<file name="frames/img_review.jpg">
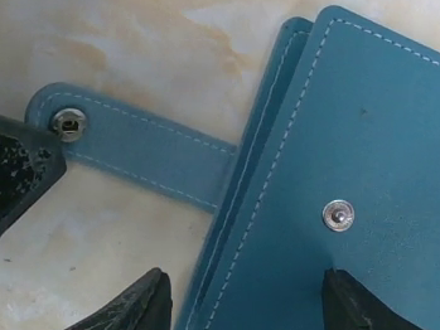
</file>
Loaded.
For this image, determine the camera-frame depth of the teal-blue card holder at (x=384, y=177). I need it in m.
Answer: 0.15
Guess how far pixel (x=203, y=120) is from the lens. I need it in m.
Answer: 0.16
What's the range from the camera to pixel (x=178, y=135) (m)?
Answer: 0.16
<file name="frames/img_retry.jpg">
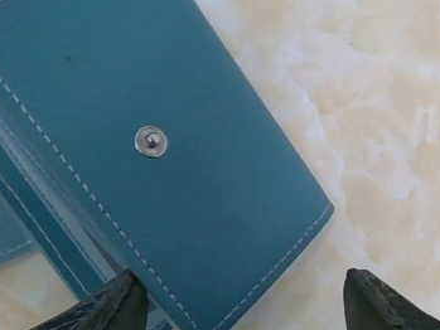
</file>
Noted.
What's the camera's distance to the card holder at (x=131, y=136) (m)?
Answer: 0.15
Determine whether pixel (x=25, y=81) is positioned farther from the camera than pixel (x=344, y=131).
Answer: no
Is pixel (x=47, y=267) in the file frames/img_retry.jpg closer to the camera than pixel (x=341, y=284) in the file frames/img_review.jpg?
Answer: no
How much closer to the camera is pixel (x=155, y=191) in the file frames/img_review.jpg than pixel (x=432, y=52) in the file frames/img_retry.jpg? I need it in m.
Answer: 0.05
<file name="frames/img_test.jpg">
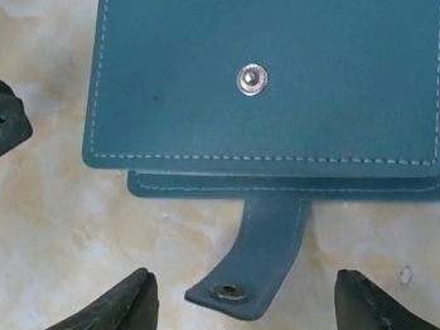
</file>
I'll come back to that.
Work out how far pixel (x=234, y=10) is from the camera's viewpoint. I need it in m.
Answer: 0.16
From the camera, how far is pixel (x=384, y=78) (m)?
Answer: 0.14
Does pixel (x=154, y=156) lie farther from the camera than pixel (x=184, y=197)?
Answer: no
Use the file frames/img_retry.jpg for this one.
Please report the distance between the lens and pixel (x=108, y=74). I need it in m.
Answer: 0.15
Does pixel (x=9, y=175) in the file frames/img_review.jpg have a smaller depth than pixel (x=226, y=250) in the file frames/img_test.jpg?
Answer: yes
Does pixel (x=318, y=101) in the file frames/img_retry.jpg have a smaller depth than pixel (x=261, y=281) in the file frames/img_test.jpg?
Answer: no
